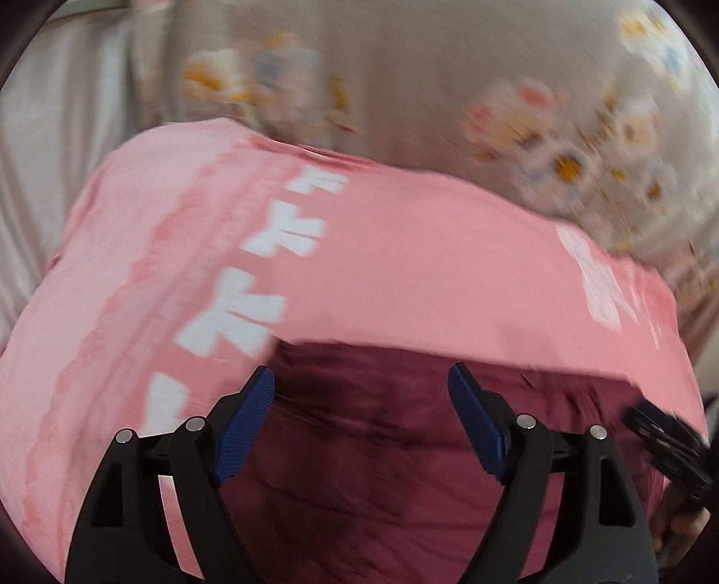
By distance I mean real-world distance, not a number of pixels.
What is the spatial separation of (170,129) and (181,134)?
42 mm

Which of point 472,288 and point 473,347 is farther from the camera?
point 472,288

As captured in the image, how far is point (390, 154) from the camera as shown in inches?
19.11

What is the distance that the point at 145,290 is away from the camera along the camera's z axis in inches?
10.25

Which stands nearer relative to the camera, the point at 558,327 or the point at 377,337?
the point at 377,337

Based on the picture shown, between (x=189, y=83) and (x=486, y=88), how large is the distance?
0.55 meters

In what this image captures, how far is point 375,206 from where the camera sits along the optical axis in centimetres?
42.4

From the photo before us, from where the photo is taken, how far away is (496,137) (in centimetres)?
39.6

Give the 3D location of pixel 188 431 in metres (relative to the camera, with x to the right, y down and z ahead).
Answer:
(-0.051, 0.042, 0.063)

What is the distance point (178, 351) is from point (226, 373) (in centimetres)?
5.8

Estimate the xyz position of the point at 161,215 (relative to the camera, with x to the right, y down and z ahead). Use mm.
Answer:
(-278, -107, 304)

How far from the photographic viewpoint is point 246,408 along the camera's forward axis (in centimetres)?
8.3

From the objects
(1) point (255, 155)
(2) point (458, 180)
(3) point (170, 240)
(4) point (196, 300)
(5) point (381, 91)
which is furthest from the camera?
(2) point (458, 180)

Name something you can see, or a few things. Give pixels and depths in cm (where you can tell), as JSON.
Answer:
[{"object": "dark maroon padded garment", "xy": [382, 431]}, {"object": "pink blanket", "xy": [404, 250], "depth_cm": 37.7}]

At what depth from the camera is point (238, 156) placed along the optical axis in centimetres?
40.7

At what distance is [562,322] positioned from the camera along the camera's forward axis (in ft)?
1.10

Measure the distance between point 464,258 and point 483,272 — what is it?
0.115ft

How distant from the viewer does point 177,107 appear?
0.39 metres
